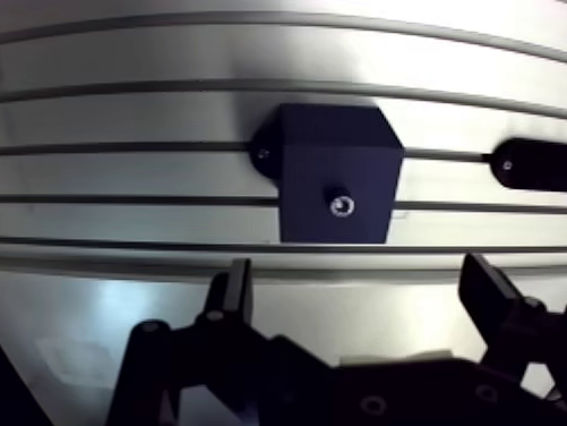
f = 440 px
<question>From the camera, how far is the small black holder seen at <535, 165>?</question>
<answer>The camera sees the small black holder seen at <535, 165> at a depth of 0.320 m.</answer>
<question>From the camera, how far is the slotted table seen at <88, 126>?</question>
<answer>The camera sees the slotted table seen at <88, 126> at a depth of 0.315 m.</answer>
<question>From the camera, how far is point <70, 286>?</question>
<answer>The camera sees point <70, 286> at a depth of 0.395 m.</answer>
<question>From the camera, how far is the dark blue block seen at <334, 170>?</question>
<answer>The camera sees the dark blue block seen at <334, 170> at a depth of 0.265 m.</answer>
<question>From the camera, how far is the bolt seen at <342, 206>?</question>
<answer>The camera sees the bolt seen at <342, 206> at a depth of 0.276 m.</answer>
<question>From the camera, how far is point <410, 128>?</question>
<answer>The camera sees point <410, 128> at a depth of 0.323 m.</answer>
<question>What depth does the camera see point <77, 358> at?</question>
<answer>From the look of it, point <77, 358> is 0.468 m from the camera.</answer>
